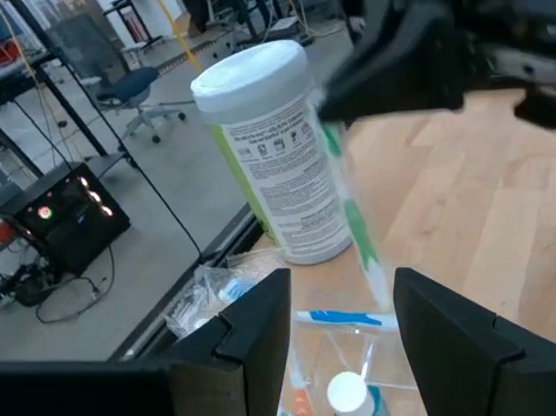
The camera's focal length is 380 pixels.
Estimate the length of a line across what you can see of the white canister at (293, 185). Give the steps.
Real size ≈ 22.6 cm
Endpoints: (240, 51), (323, 260)
Apparent size = √((323 - 240)² + (260 - 51)²) = 225 px
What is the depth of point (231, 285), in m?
0.44
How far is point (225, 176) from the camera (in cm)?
253.0
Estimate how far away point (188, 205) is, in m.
2.37
